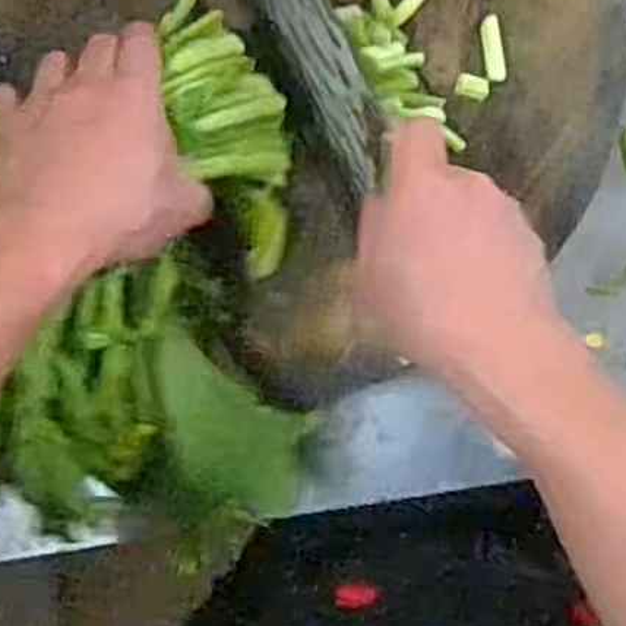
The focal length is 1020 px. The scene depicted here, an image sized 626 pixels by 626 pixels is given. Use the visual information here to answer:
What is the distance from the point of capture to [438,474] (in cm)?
57.8

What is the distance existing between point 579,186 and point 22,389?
29.1 centimetres

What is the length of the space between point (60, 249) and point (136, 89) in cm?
9.9

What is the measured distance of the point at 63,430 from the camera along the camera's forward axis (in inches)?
19.13

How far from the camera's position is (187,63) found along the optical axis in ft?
1.64

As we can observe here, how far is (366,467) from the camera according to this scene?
0.59 metres

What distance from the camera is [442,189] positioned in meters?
0.42

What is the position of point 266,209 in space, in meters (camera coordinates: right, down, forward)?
(-0.024, -0.055, 0.539)

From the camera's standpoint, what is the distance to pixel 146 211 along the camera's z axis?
0.47m

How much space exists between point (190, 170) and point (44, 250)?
0.10m

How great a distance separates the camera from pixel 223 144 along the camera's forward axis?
50.6 centimetres

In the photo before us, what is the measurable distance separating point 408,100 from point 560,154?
85mm

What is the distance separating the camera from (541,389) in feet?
1.29

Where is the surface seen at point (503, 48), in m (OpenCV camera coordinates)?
(0.102, -0.141, 0.527)

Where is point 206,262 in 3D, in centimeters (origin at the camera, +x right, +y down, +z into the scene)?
(-5.5, -2.7, 53.7)

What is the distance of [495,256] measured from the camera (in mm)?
414
